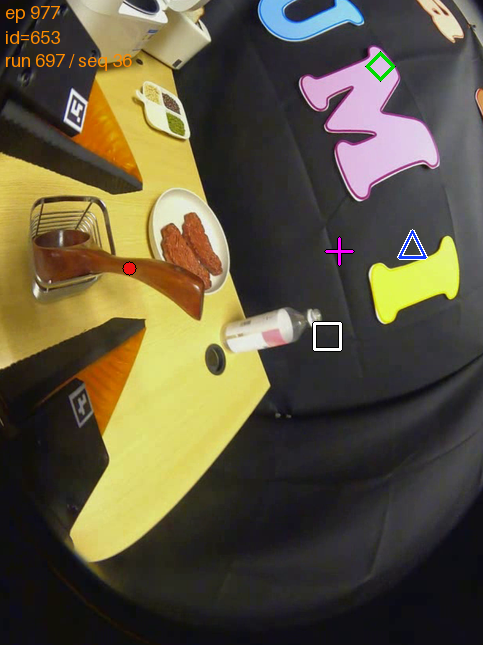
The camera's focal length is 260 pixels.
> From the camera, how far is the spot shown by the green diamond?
10.5 inches
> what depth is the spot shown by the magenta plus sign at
20.7 inches
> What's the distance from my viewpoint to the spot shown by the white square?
24.3 inches
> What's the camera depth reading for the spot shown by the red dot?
6.4 inches
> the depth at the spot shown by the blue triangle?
17.1 inches
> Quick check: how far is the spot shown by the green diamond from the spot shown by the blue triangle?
18.2 inches
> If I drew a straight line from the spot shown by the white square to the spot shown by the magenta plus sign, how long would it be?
8.6 inches
